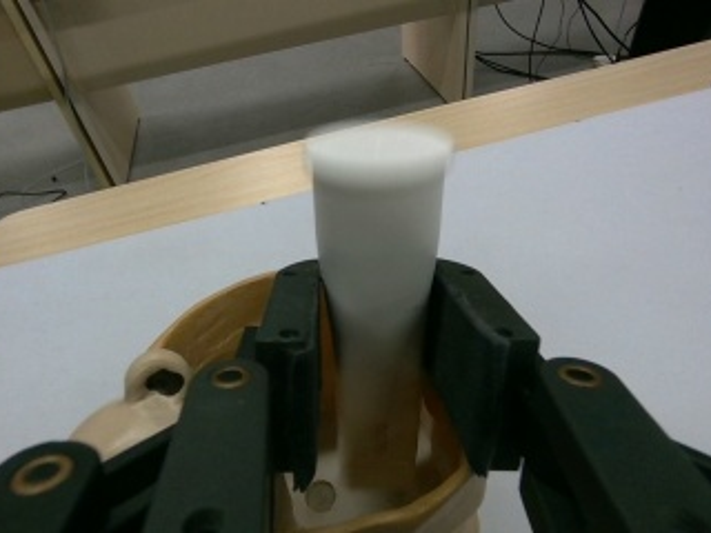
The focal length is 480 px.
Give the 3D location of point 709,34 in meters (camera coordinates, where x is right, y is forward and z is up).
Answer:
(0.834, 1.165, 0.547)

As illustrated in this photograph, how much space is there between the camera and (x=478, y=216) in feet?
0.823

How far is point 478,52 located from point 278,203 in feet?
6.017

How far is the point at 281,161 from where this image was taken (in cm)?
35.0

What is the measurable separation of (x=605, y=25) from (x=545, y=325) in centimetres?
177.0

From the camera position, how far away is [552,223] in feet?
0.797

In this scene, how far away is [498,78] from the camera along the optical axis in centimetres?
171.9

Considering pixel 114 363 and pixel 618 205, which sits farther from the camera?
pixel 618 205

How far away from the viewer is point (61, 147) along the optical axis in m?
1.814

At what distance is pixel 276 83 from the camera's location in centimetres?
201.7

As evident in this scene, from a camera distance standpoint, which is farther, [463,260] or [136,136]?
[136,136]

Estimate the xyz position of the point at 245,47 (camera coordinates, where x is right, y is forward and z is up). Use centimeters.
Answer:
(-31.8, 137.6, 63.2)

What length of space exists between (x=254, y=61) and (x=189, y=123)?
1.881ft

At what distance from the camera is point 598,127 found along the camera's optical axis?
299 mm

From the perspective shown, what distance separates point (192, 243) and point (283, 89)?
6.094 feet

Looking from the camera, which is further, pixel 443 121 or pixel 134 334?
pixel 443 121

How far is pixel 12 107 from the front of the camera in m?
1.307
